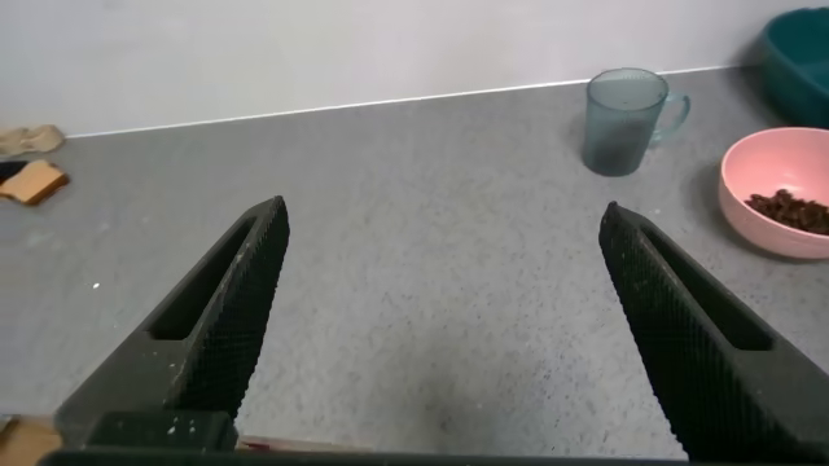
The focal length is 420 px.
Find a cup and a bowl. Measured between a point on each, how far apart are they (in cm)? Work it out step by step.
Cup: at (627, 118), depth: about 45.9 cm
Bowl: at (773, 181), depth: about 45.8 cm
Gap in the image plane: about 17.7 cm
Depth gap = 45.9 - 45.8 = 0.1 cm
Distance = sqrt(gap in the image plane^2 + depth gap^2) = sqrt(17.7^2 + 0.1^2) = 17.7 cm
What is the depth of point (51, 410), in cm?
48.5
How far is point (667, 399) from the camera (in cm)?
8.8
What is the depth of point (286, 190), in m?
0.649
